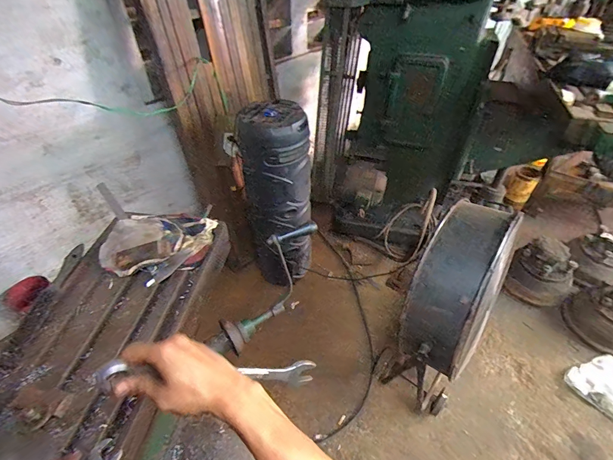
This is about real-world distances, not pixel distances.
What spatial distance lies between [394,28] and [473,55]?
0.36 meters

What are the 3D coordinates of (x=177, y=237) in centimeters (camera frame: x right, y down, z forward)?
(-27.1, 1.6, 72.0)

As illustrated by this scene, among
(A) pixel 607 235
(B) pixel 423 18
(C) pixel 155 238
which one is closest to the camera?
(C) pixel 155 238

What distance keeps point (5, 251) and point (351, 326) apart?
1514mm

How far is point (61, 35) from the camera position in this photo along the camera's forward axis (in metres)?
1.19

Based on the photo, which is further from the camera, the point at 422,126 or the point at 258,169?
the point at 422,126

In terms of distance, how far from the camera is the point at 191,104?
145.4 cm

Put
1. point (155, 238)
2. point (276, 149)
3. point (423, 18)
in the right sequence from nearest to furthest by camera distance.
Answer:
1. point (155, 238)
2. point (276, 149)
3. point (423, 18)

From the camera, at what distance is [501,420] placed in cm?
135.4

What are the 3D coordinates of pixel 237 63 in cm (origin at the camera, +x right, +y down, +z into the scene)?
(-30.7, -74.9, 153.6)

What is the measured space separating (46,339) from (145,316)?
0.503 feet

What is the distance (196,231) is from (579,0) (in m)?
1.70

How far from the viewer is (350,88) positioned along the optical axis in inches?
74.12

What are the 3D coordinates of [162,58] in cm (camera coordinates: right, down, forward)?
(-54.8, -65.2, 130.2)

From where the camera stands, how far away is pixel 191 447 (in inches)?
24.16

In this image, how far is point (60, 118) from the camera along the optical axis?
1.21m

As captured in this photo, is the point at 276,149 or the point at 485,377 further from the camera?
the point at 485,377

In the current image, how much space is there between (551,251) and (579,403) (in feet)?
2.13

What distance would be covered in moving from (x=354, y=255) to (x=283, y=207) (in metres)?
0.67

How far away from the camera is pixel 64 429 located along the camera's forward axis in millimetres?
486

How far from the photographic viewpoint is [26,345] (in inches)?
22.08

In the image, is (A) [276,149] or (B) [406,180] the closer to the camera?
(A) [276,149]

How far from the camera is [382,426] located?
1.35 metres
